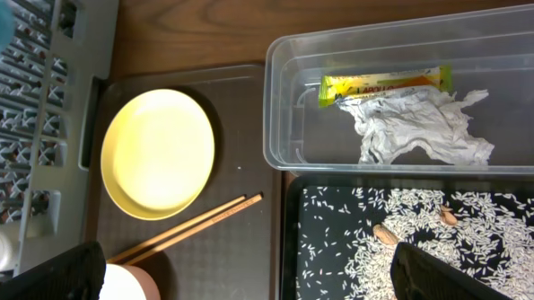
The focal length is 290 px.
Is 57 cm more than the distance from the fingertips to the yellow plate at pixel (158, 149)? Format: JSON
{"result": true}
